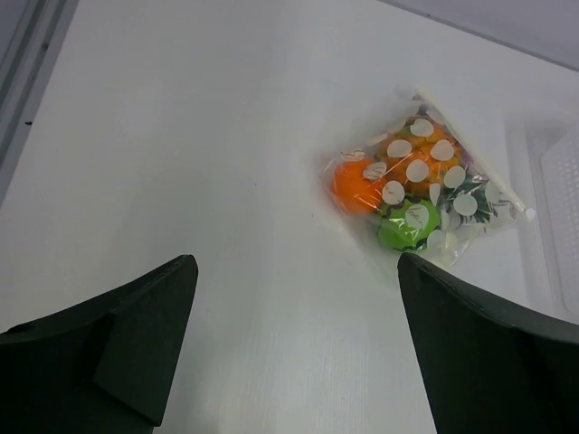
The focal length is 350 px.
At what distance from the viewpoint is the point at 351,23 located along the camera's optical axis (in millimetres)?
595

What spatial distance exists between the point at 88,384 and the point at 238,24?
1.839 feet

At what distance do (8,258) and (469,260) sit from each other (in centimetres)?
58.1

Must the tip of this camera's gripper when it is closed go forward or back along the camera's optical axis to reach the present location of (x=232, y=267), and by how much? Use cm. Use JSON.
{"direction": "forward", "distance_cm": 27.5}

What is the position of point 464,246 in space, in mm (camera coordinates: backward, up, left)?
(-472, -39, -229)

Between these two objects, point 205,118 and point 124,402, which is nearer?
point 124,402

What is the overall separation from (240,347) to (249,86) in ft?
1.149

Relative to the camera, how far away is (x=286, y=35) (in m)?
0.548

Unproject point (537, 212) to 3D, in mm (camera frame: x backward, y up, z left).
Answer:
(-589, 8, -410)

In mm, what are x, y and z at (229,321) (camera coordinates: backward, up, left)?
(-406, -119, 75)

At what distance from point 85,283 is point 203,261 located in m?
0.125

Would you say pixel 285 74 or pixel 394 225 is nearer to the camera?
pixel 394 225

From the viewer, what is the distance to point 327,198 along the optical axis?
0.486 m

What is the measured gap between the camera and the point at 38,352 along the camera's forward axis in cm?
6.1

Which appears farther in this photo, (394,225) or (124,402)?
(394,225)

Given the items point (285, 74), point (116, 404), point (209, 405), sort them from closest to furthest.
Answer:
1. point (116, 404)
2. point (209, 405)
3. point (285, 74)

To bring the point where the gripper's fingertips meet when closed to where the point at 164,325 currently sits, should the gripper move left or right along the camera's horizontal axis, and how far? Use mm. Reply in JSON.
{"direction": "left", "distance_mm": 43}

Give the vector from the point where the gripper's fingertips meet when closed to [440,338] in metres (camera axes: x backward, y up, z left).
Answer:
(0.043, -0.018, -0.043)

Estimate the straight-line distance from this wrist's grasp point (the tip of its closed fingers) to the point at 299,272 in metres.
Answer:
0.301

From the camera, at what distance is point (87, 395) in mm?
74

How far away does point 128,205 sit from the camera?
16.19 inches

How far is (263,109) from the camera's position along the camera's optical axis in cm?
49.8

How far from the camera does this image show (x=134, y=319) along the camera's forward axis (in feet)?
0.310

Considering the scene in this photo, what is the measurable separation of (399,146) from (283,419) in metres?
0.347

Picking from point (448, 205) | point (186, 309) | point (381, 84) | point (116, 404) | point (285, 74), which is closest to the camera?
point (116, 404)

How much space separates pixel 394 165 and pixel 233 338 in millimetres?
280

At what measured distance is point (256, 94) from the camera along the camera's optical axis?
50.3 centimetres
